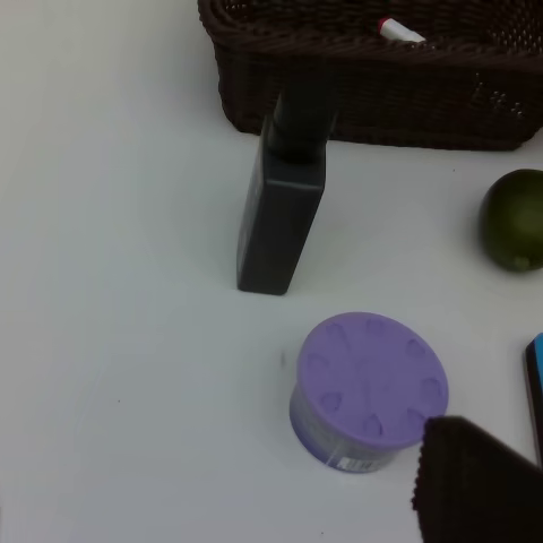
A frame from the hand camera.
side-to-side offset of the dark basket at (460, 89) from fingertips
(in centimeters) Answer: Right 18.4 cm
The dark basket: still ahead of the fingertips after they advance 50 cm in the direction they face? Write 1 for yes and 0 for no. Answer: 0
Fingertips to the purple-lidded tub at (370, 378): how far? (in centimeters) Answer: 24.4 cm
